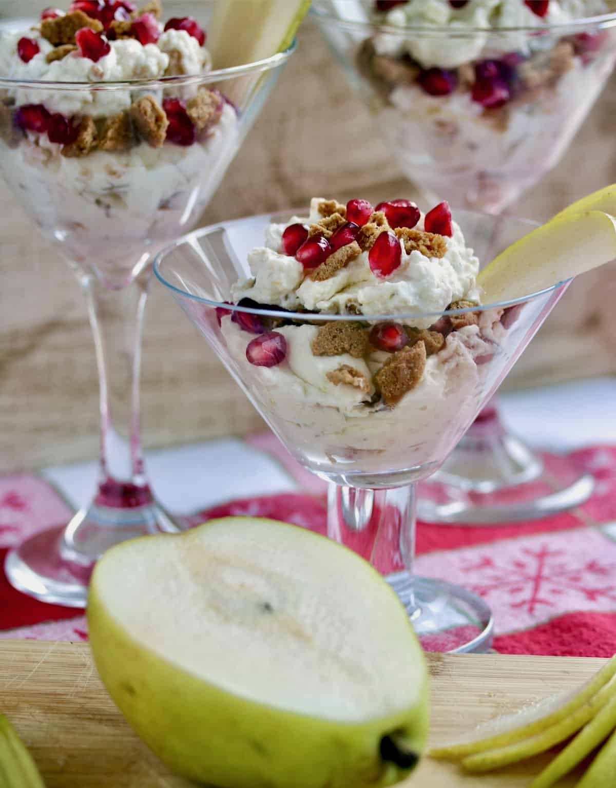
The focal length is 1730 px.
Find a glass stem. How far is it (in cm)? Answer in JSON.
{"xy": [120, 388], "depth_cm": 56.1}
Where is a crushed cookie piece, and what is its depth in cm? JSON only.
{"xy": [401, 373], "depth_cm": 41.0}
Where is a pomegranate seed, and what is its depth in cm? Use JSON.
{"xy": [179, 123], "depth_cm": 47.4}
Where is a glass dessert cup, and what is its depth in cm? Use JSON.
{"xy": [365, 431], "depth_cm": 42.4}
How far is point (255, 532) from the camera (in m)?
0.40
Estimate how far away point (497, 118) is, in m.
0.54
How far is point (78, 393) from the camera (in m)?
0.61
